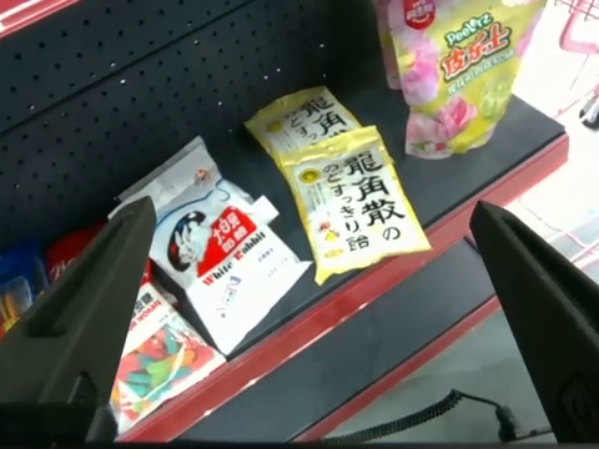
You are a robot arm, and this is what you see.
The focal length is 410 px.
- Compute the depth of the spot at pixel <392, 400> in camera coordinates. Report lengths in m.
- I'd say 0.858 meters.
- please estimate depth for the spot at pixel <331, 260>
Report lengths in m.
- The depth is 0.458 meters.
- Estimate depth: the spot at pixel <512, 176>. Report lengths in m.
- It's roughly 0.526 meters from the lens.
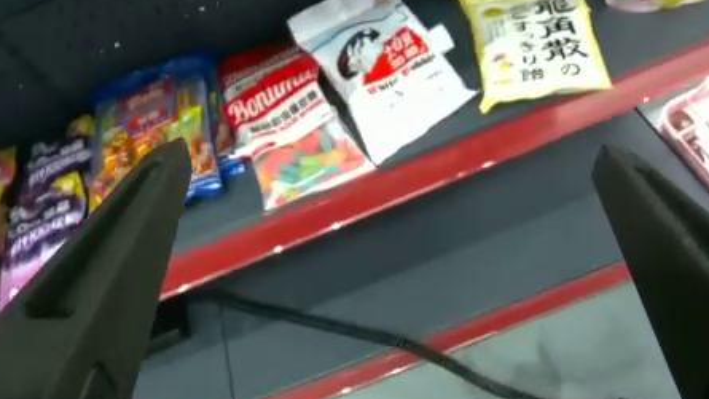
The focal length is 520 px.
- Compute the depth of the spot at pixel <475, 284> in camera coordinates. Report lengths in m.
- I'd say 0.884 meters.
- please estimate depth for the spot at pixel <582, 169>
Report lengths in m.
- The depth is 0.945 meters.
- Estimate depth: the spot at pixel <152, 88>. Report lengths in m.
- It's roughly 0.675 meters from the lens.
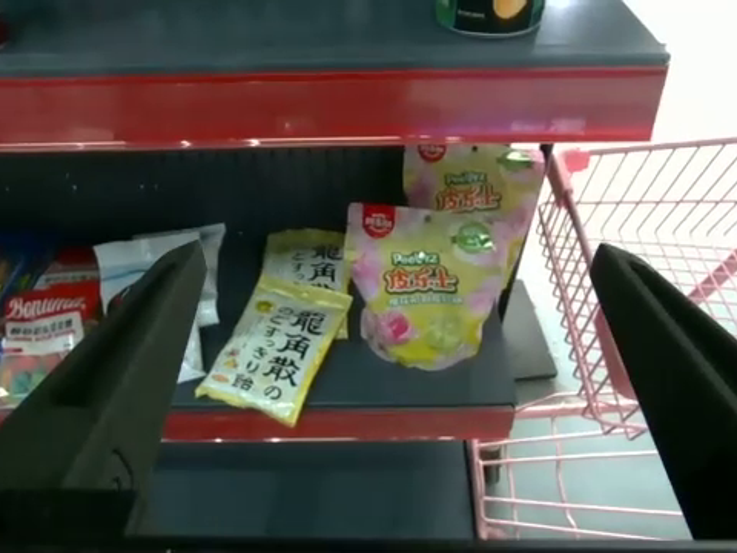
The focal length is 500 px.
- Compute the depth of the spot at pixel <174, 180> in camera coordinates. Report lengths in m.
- I'd say 0.708 meters.
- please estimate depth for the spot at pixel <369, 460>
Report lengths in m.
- The depth is 0.947 meters.
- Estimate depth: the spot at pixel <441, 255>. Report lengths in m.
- It's roughly 0.536 meters from the lens.
